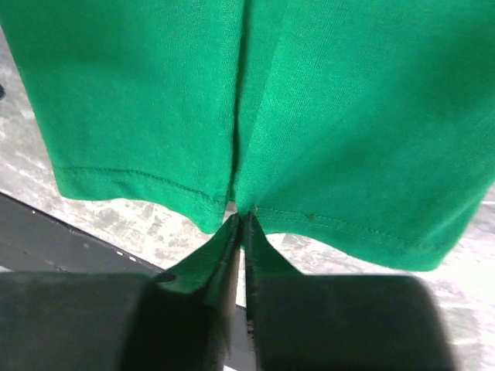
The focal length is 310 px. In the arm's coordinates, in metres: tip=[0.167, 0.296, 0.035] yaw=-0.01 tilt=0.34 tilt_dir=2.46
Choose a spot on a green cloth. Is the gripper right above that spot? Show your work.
Green cloth: pixel (337, 117)
Going straight down, the gripper lands at: (246, 213)
Gap right in the picture ≈ 0.035 m
Gap up in the picture ≈ 0.052 m
Picture right, in the arm's axes = (cos(yaw), sin(yaw)) = (cos(-0.01), sin(-0.01)) = (1.000, -0.010)
Picture up, in the arm's axes = (-sin(yaw), cos(yaw)) = (0.010, 1.000)
Move = gap right × picture right + gap up × picture up = 0.035 × (1.000, -0.010) + 0.052 × (0.010, 1.000) = (0.036, 0.052) m
Goal = tip + move = (0.167, 0.296) + (0.036, 0.052) = (0.203, 0.348) m
Length of the move = √(0.036² + 0.052²) = 0.063 m
Lined up (within 0.02 m)? 0.063 ≥ 0.02, so no
